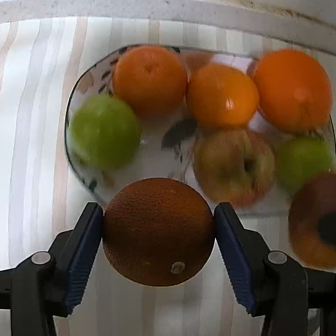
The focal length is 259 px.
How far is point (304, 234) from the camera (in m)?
0.116
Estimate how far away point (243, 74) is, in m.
0.212
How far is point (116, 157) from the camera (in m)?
0.187
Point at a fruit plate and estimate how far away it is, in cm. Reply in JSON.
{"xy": [87, 178], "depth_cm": 20.1}
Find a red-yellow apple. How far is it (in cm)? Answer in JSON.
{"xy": [234, 166], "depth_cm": 17.5}
